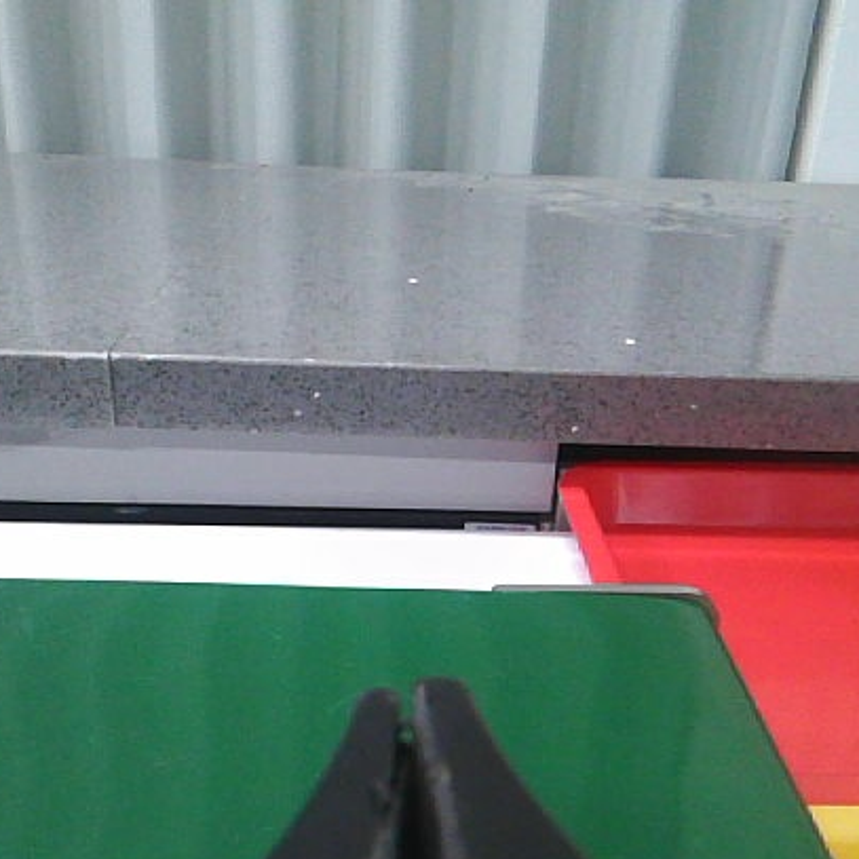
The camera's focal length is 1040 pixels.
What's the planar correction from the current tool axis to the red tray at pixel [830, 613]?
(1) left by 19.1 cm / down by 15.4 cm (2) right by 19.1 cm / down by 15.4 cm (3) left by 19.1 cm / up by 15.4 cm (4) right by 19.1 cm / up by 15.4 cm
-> 2
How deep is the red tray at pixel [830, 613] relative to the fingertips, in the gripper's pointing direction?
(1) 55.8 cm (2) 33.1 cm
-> 2
